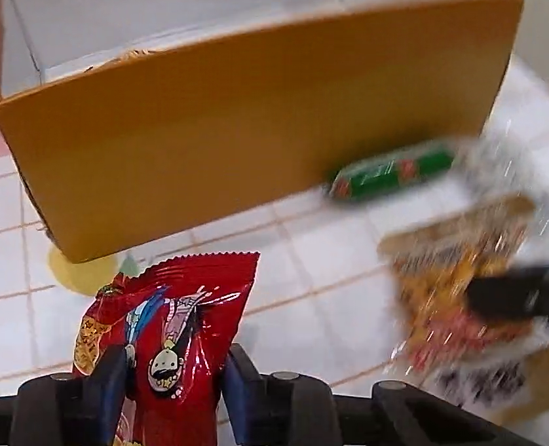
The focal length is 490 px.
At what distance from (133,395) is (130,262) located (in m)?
0.140

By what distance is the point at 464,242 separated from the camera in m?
0.226

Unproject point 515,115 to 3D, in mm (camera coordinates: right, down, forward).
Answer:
(194, -84, 350)

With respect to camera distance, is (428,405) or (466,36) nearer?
(428,405)

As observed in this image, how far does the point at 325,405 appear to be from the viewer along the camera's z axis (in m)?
0.092

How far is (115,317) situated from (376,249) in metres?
0.165

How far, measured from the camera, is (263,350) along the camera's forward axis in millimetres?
231

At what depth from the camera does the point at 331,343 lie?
0.768ft

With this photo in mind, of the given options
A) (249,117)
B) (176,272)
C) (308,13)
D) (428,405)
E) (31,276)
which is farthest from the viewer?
(308,13)

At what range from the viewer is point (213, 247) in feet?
0.874

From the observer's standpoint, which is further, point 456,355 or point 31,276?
point 31,276

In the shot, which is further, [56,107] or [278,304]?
[278,304]

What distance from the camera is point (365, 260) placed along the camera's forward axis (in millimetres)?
264

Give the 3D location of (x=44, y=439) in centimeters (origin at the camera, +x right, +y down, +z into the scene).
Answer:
(-3.7, 3.7, 7.0)

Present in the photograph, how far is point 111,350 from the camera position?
12.4 centimetres

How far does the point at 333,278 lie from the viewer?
257 mm

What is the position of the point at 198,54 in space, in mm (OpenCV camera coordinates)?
(-29, -69, 190)

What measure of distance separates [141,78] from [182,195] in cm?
7.7

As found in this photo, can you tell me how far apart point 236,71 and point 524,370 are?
181 mm

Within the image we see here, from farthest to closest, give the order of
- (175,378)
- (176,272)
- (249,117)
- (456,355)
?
(249,117), (456,355), (176,272), (175,378)

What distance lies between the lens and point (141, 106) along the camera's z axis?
19.7 cm

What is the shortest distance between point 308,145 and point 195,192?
0.214 feet

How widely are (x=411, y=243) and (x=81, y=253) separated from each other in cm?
17.5
